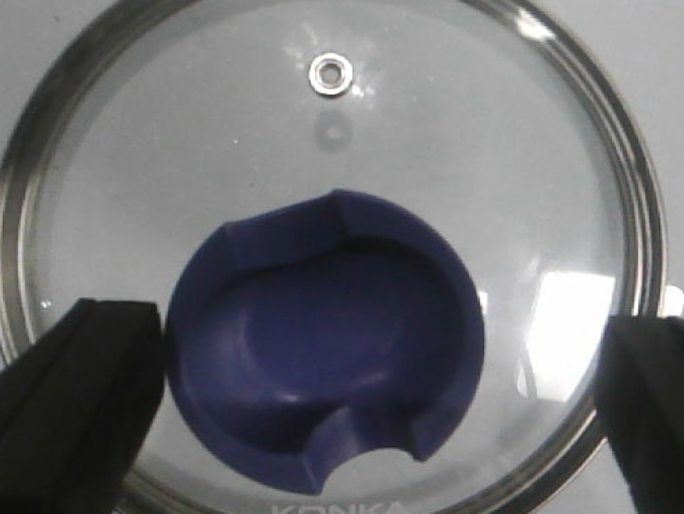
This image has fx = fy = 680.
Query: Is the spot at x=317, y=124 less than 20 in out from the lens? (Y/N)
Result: Y
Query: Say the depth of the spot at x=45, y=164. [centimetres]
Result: 18.7
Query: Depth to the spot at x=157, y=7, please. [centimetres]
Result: 17.6
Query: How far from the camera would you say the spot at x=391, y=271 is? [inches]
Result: 5.3
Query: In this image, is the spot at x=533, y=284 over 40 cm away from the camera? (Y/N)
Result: N
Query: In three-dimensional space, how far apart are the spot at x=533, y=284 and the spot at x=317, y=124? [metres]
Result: 0.076
